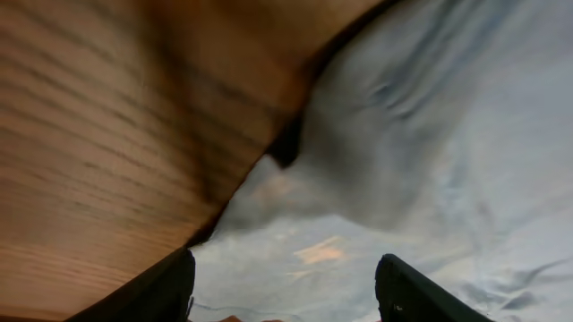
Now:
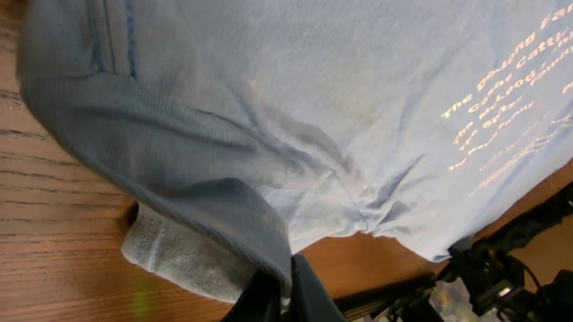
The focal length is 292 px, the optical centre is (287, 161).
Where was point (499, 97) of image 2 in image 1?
out of view
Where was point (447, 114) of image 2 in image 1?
out of view
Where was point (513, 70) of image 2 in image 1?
out of view
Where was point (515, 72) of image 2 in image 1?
out of view
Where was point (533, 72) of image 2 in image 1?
out of view
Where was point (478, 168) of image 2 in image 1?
out of view
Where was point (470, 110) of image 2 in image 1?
out of view
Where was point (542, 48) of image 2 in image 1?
out of view
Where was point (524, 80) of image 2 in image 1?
out of view
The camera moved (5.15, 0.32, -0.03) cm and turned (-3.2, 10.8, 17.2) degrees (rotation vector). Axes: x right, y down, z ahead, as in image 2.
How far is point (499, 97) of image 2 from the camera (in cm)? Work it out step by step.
Match in image 1: out of view, so can't triangulate
Depth by eye ~ 20.9 cm
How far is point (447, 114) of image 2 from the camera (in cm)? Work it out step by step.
Match in image 1: out of view, so can't triangulate
Depth by eye ~ 18.9 cm
